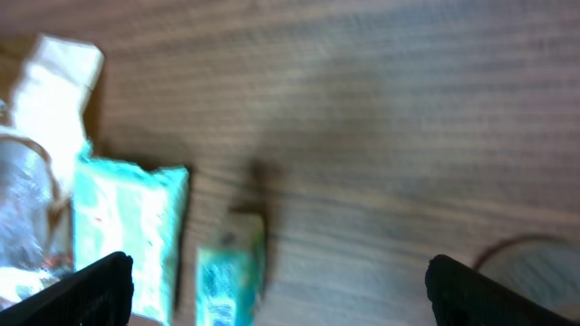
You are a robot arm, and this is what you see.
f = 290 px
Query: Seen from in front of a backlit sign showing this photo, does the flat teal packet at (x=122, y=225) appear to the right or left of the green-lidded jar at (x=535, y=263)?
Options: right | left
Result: left
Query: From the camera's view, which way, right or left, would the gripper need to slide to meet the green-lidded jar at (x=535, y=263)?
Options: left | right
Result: right
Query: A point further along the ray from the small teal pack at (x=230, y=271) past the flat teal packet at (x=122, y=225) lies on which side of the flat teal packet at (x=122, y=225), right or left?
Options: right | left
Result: left
